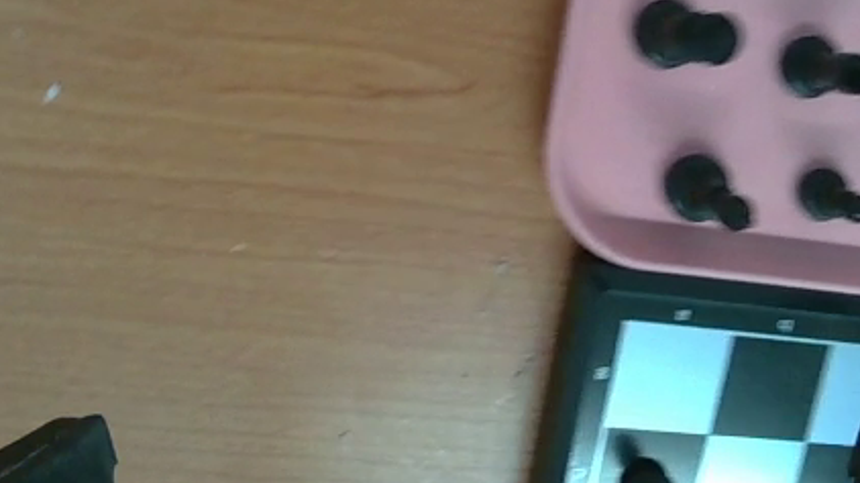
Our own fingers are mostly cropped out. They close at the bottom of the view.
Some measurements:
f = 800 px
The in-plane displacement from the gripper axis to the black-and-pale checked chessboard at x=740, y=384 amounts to 0.075 m to the right and 0.079 m down.
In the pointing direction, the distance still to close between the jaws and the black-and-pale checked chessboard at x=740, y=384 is 0.112 m.
